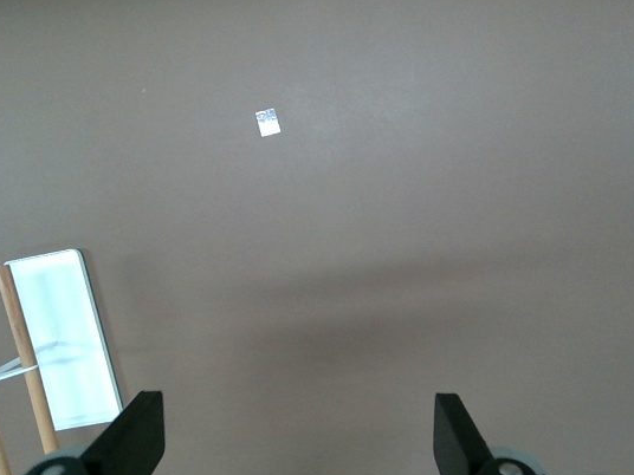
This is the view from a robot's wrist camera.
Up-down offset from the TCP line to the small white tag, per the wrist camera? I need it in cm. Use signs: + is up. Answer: +16.3
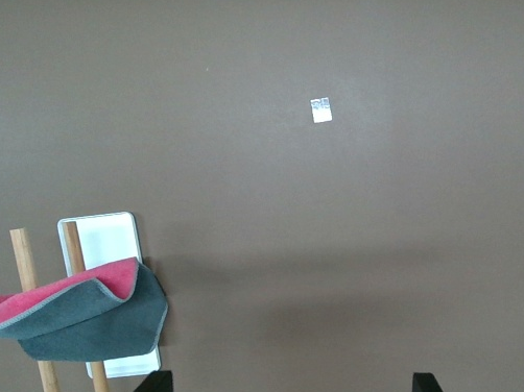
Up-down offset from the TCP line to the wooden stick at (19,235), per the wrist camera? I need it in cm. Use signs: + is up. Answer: +2.9
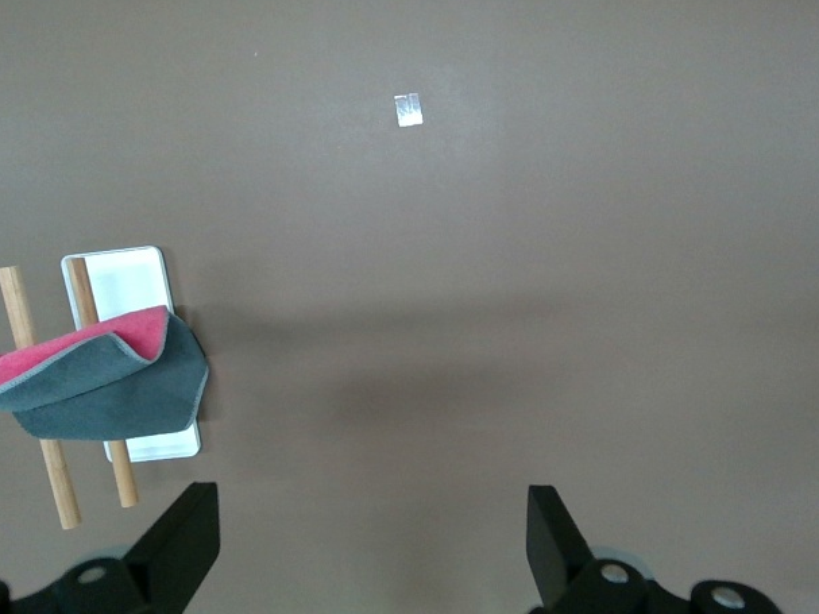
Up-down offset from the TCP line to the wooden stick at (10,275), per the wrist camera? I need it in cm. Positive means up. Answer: +5.6
